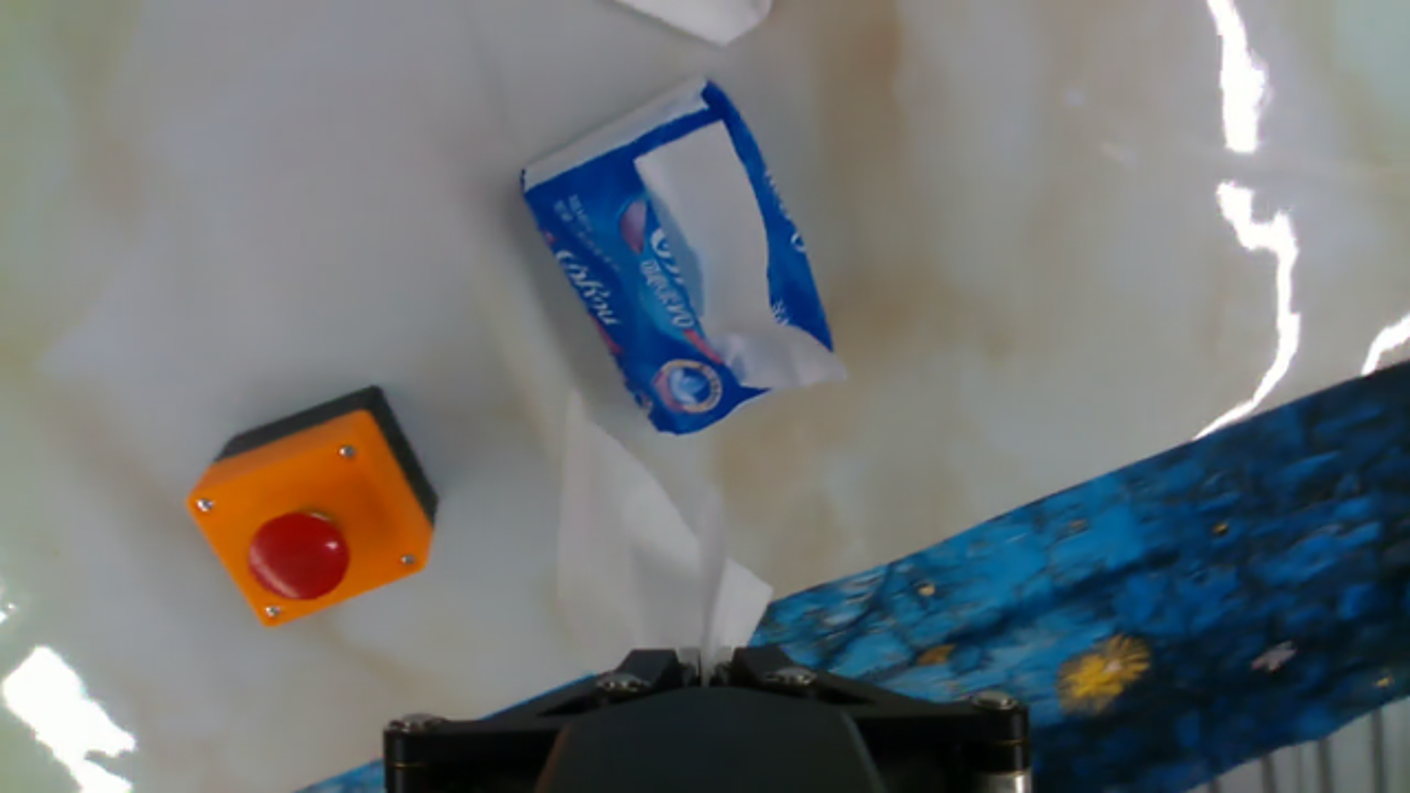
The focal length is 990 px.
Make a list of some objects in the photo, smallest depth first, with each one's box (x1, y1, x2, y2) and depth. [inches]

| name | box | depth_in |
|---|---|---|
| blue tissue pack | [522, 79, 844, 434] | 16.1 |
| orange emergency stop button | [187, 388, 436, 626] | 16.5 |

